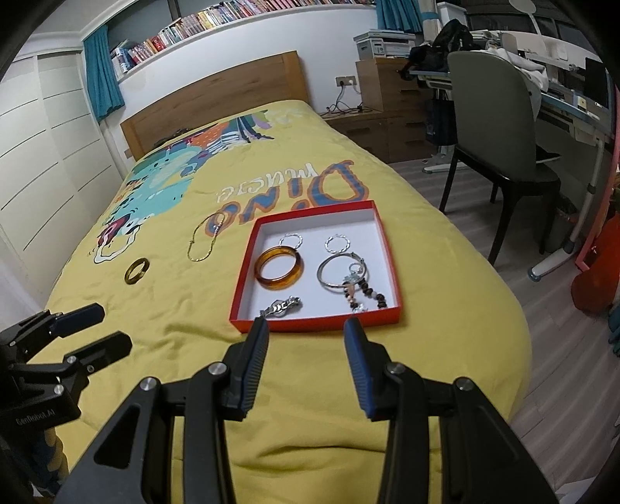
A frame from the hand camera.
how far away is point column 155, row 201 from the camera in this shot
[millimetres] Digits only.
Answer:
767
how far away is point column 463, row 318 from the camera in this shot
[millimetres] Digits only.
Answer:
236
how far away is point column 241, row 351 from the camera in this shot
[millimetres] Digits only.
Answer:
86
